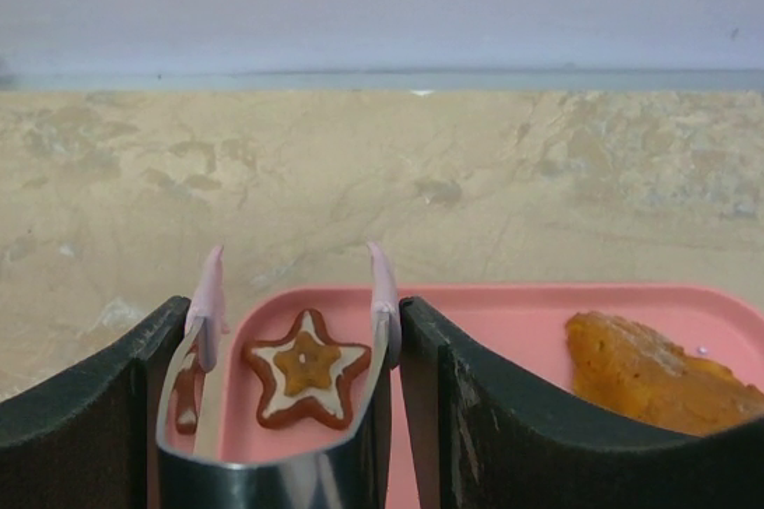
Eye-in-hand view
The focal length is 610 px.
Prompt: To get farther from the orange pastry @ column 656, row 371, which way should the gripper slide sideways in the camera's view, right or left?
Response: left

Prompt: From the camera's view, which side of the star biscuit @ column 305, row 368 faces away from the orange pastry @ column 656, row 371, left or right, so a sideways reach there won't hit the orange pastry @ column 656, row 371?
Response: left

